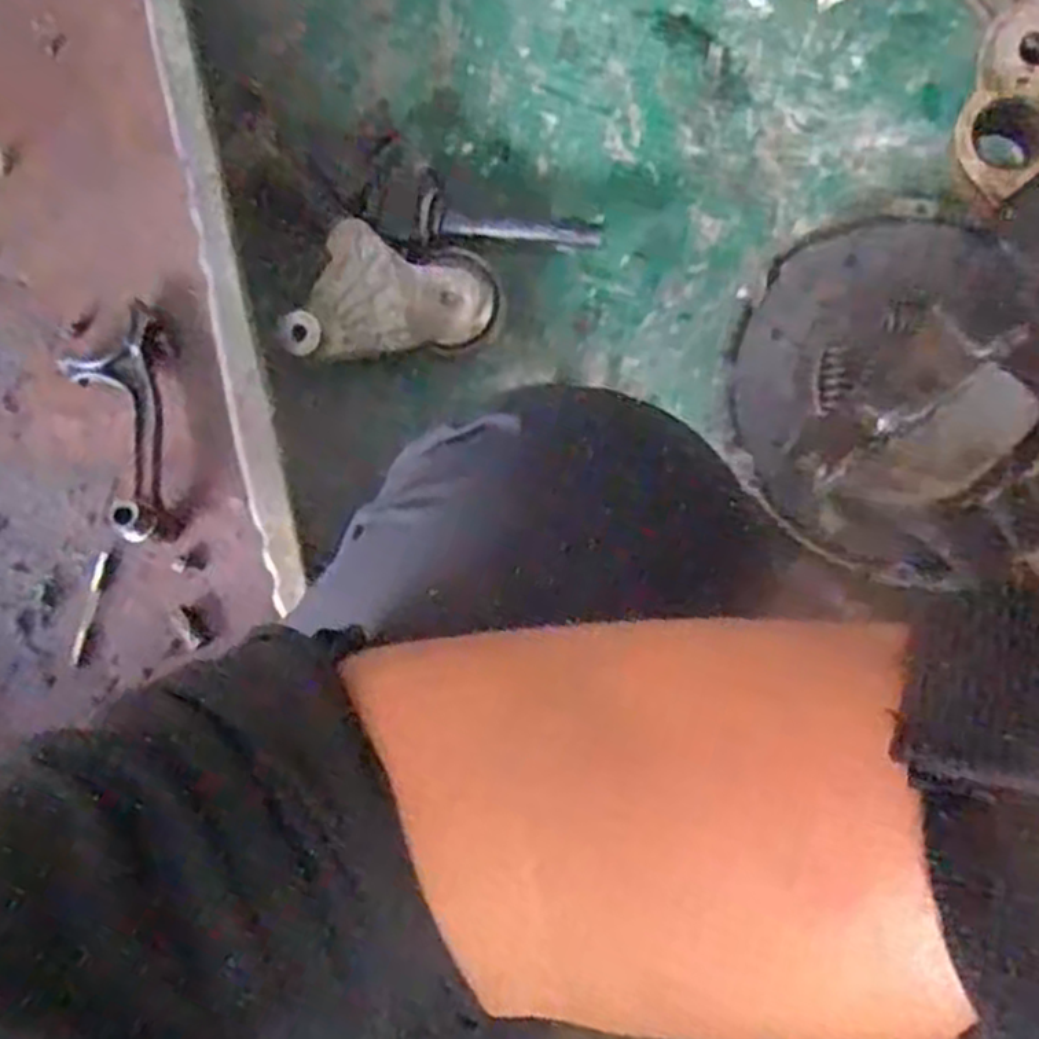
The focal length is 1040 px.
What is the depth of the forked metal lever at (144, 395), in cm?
69.7
